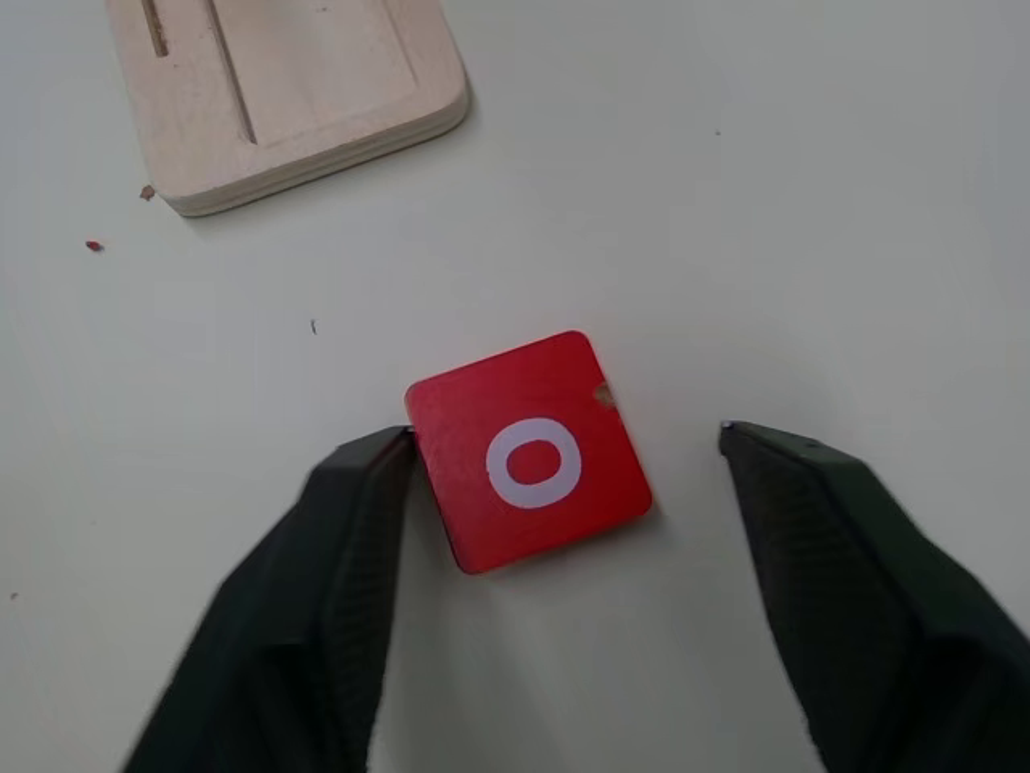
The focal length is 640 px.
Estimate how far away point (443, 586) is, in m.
0.103
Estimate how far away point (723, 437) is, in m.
0.098
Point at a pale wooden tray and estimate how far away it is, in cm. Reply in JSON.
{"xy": [259, 97], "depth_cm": 12.3}
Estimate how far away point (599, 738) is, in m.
0.094
